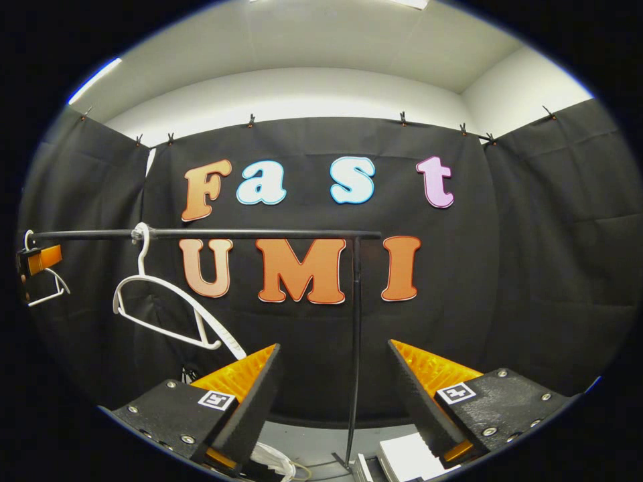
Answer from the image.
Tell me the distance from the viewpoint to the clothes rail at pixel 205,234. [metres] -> 0.311 metres
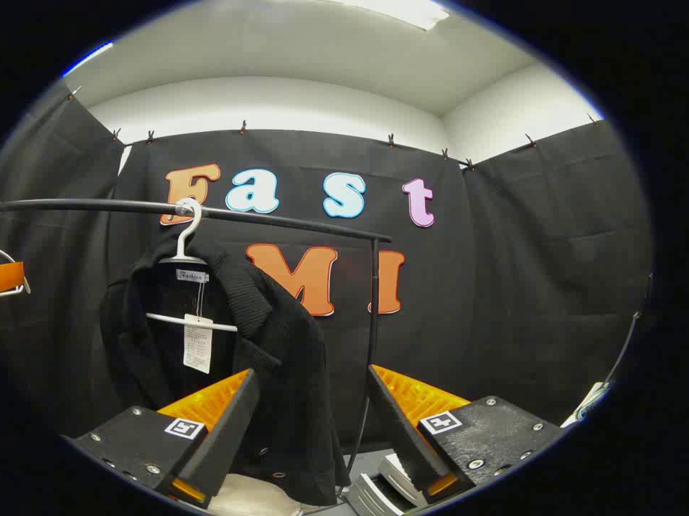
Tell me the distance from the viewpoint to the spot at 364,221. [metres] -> 1.069 metres
